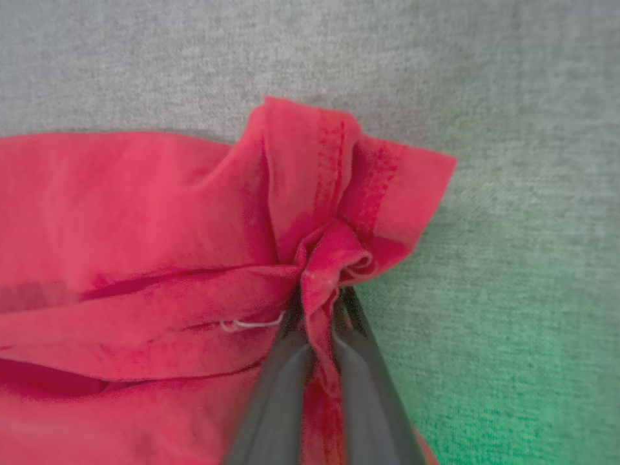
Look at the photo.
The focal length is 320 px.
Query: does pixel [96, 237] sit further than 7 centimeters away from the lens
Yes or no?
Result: Yes
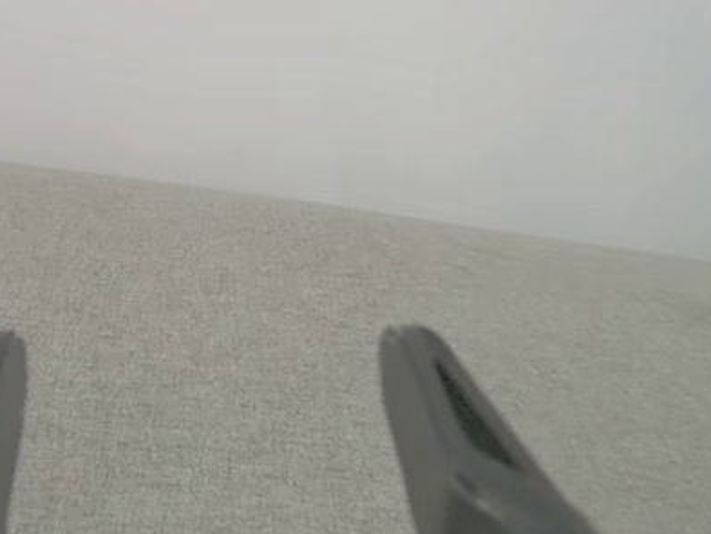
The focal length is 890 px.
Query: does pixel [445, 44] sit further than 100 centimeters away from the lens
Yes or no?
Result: No
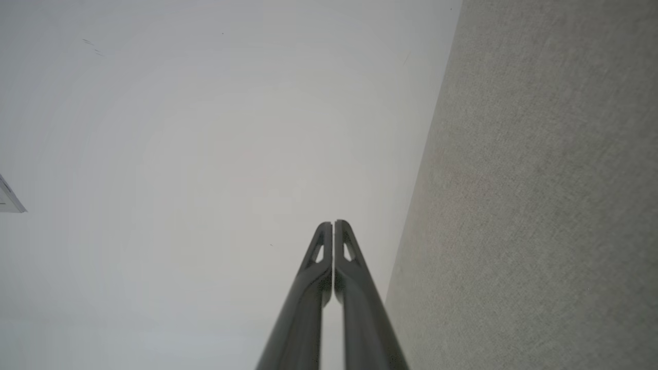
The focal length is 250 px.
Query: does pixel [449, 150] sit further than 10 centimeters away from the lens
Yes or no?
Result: Yes
